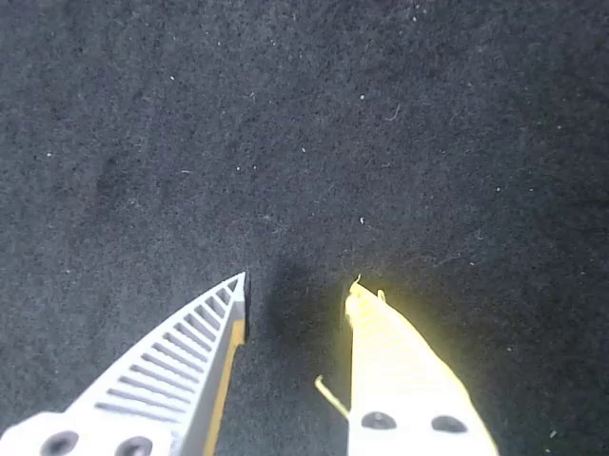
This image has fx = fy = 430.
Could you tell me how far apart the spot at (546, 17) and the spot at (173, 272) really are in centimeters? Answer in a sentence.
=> From the spot at (546, 17) to the spot at (173, 272) it is 14.3 cm.
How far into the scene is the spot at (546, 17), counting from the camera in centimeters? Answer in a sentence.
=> The spot at (546, 17) is at a depth of 13.3 cm.
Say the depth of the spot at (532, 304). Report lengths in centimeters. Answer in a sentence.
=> The estimated depth of the spot at (532, 304) from the camera is 13.0 cm.
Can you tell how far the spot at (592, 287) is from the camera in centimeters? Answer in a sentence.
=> Looking through the camera, the spot at (592, 287) is about 12.8 cm away.
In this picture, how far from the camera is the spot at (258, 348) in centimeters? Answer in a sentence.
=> In camera coordinates, the spot at (258, 348) has a depth of 13.9 cm.
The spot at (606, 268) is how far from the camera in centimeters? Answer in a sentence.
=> Judging by eye, the spot at (606, 268) is 12.7 cm from the camera.
